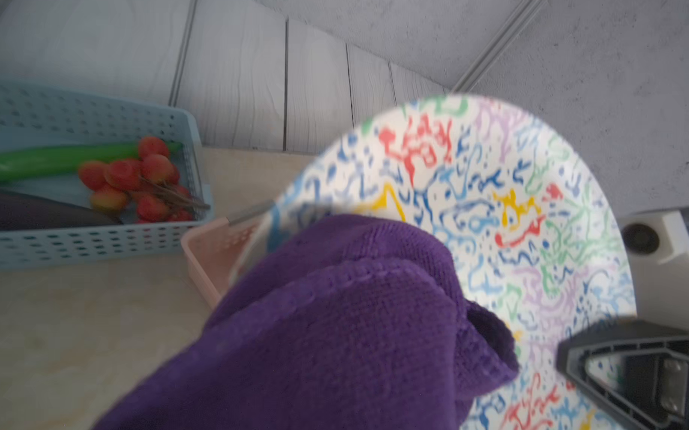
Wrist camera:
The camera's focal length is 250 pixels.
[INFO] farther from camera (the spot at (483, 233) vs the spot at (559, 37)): The spot at (559, 37).
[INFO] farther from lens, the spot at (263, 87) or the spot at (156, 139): The spot at (263, 87).
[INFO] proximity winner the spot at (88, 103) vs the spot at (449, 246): The spot at (449, 246).
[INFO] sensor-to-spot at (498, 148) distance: 12.1 cm.
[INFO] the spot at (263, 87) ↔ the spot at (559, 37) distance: 64.8 cm.
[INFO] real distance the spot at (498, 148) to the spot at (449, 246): 5.1 cm.
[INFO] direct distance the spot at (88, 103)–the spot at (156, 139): 7.9 cm.
